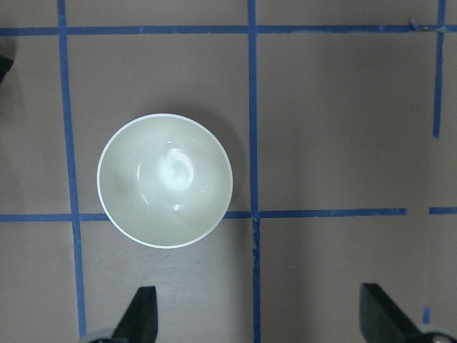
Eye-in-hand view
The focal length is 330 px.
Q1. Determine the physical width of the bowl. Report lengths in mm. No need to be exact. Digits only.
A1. 151

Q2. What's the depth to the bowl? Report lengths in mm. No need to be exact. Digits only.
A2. 439

